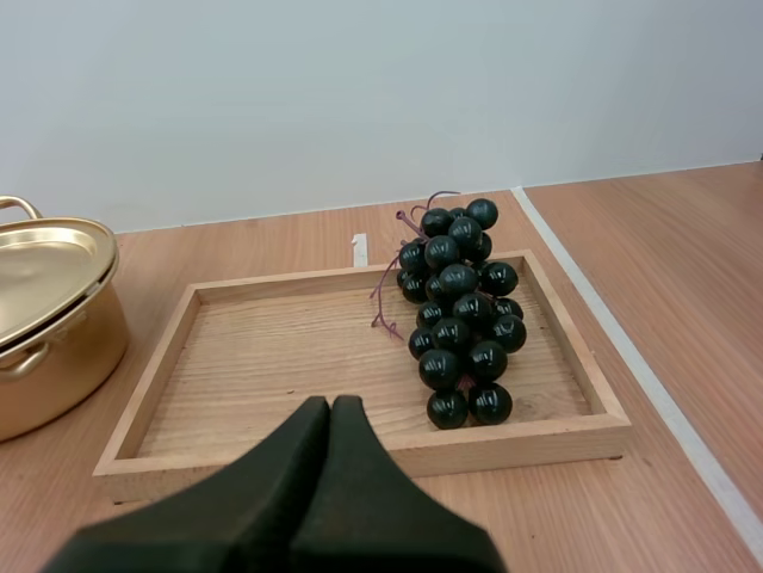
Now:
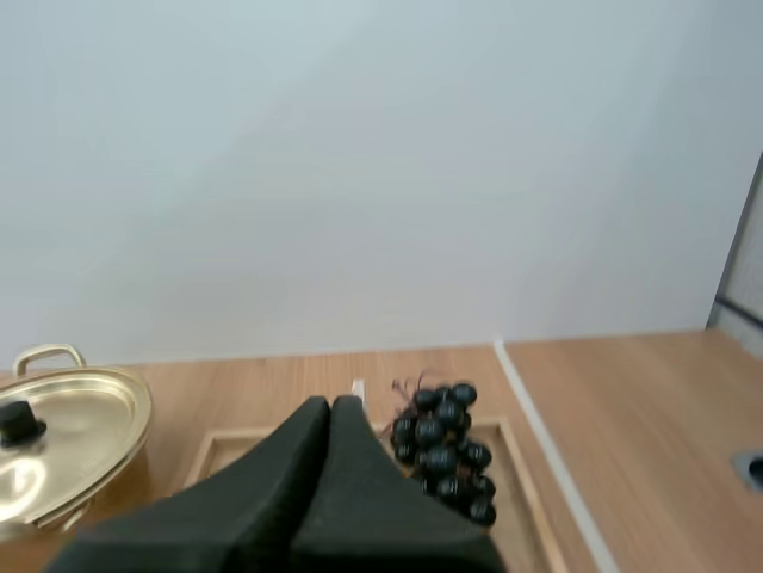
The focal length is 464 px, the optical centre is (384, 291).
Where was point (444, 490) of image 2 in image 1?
[462, 309]
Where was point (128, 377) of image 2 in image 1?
[87, 223]
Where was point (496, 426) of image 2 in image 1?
[520, 259]
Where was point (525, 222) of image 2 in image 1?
[550, 26]
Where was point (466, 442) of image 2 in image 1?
[486, 265]
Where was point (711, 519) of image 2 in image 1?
out of view
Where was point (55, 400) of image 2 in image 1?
[3, 251]
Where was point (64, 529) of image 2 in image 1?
[18, 371]
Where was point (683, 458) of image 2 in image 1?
[740, 284]
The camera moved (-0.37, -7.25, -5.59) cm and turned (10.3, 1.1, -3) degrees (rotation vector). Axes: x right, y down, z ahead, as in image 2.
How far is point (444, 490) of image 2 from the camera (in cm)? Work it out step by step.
Same point in image 1: (462, 309)
Lens distortion: small
Corrected for the turn = (462, 309) rotated by (-10.3, -1.1, 3) degrees = (451, 398)
Disparity in y = 398 − 490 = -92 px
Pixels from centre = 398 − 291 = 107 px
Depth = (focal length × move down − pixels from centre × move ahead) / disparity = (464 × (-7.25) − 107 × (-5.59)) / (-92) = (-3364 − (-598.13)) / (-92) = -2765.87 / (-92) = 30.1 cm
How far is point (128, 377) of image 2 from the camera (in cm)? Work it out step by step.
Same point in image 1: (87, 223)
Lens distortion: small
Corrected for the turn = (87, 223) rotated by (-10.3, -1.1, 3) degrees = (80, 291)
Disparity in y = 291 − 377 = -86 px
Pixels from centre = 291 − 291 = 0 px
Depth = (focal length × move down − pixels from centre × move ahead) / disparity = (464 × (-7.25) − 0 × (-5.59)) / (-86) = (-3364 − 0) / (-86) = -3364 / (-86) = 39.1 cm
